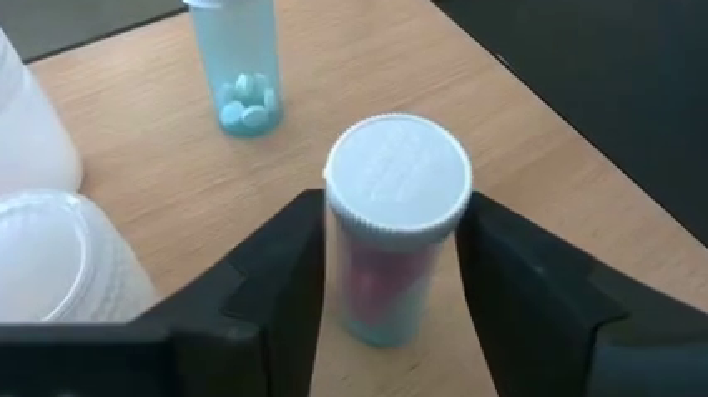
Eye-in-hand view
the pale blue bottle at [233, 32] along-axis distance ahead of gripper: 2 in.
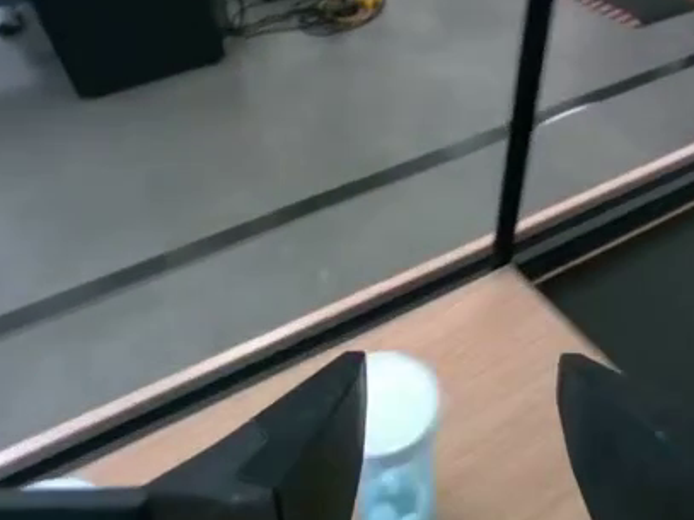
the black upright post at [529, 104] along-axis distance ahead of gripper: 4 in.
